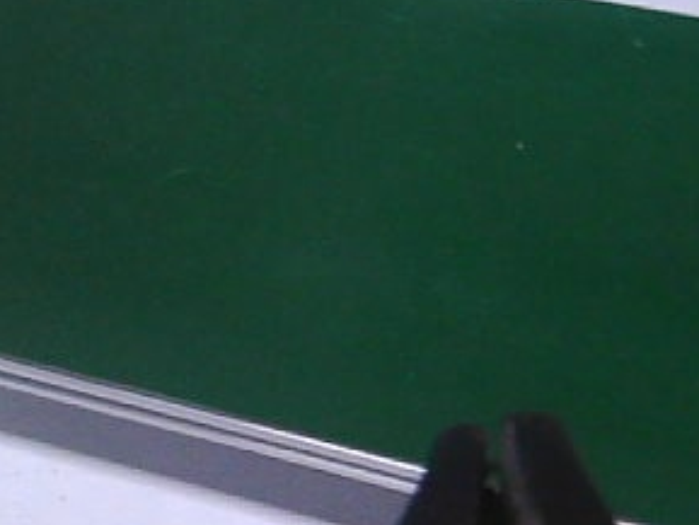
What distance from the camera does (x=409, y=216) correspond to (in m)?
0.313

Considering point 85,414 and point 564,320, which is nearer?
point 564,320

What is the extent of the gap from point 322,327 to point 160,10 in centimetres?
12.1

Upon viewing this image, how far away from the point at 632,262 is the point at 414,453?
2.84 inches

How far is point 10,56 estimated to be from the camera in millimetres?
364

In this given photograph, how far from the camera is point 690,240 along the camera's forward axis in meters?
0.294

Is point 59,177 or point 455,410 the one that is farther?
point 59,177

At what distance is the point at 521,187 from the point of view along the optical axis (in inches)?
12.22

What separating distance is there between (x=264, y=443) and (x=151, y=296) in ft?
0.159

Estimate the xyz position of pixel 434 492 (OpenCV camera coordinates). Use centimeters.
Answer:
(0.7, 1.9, 9.8)

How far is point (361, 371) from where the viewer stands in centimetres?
29.4

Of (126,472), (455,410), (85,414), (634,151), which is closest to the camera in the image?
(455,410)

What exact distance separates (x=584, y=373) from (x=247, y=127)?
0.390 ft

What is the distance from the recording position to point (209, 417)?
0.300 metres

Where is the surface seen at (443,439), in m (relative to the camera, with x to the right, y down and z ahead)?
(0.009, 0.016, 0.108)

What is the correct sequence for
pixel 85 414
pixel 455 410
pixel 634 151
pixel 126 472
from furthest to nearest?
pixel 126 472 > pixel 85 414 > pixel 634 151 > pixel 455 410

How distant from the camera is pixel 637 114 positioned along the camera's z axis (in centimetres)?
31.5

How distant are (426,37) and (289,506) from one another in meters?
0.140

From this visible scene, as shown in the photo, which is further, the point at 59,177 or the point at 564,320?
the point at 59,177

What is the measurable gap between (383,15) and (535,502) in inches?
10.55

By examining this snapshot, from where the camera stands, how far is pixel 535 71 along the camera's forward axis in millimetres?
328

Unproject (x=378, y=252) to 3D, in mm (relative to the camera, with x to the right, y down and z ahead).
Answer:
(8, -3, 309)

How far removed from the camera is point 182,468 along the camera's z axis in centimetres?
35.1
